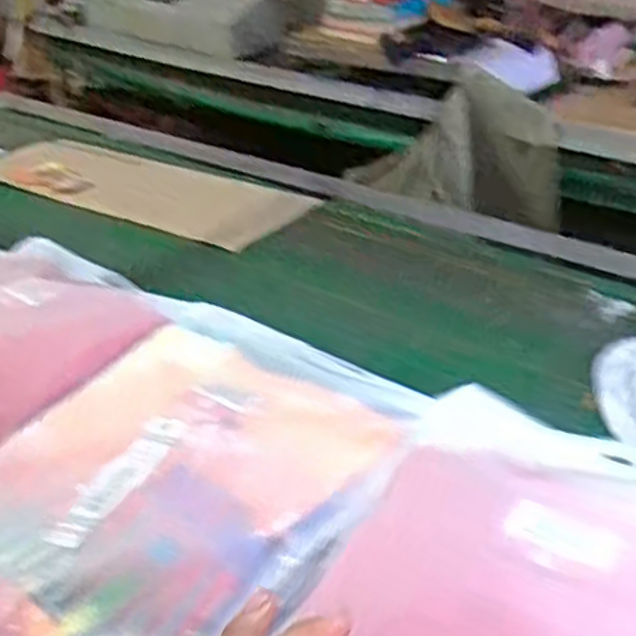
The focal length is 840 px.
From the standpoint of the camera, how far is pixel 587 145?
220.1cm

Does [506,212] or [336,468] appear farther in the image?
[506,212]

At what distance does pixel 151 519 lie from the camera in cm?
47.1

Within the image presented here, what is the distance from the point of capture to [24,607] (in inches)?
16.62

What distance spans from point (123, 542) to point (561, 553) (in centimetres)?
23.5

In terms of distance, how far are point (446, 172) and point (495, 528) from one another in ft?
6.453

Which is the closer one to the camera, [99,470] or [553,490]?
[553,490]

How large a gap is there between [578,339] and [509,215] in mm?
1019

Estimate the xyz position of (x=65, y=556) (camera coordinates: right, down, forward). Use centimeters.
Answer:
(-14.1, 13.2, 45.2)

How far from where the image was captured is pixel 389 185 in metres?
2.380

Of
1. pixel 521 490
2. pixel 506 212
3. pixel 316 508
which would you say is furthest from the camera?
pixel 506 212

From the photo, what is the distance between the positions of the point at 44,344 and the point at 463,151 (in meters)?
1.778

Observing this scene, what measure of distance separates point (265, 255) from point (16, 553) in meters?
1.134

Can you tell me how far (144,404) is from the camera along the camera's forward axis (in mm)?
569

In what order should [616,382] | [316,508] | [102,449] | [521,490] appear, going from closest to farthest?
[521,490]
[316,508]
[102,449]
[616,382]

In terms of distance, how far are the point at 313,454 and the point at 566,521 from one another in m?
0.164

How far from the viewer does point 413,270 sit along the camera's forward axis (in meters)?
1.602

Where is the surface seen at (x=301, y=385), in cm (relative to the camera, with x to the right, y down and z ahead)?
(-1.2, 4.8, 58.0)

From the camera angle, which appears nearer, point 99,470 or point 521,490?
point 521,490

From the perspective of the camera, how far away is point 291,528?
0.464 metres

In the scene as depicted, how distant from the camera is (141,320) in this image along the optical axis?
66.8 centimetres

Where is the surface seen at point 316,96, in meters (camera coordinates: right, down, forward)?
(-0.006, -0.710, 2.847)

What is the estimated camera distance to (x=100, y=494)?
486mm
